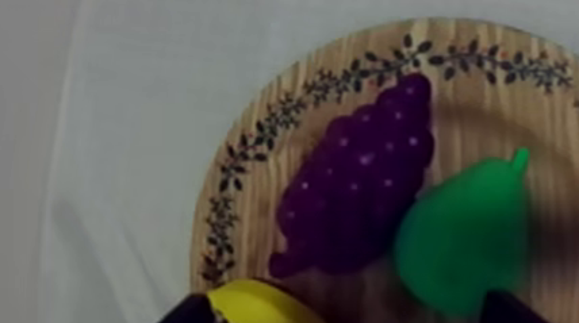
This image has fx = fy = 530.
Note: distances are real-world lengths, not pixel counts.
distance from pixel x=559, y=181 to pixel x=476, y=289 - 0.079 metres
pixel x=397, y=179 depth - 0.277 metres
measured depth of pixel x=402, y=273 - 0.271 metres
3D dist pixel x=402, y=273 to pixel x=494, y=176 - 0.072 metres
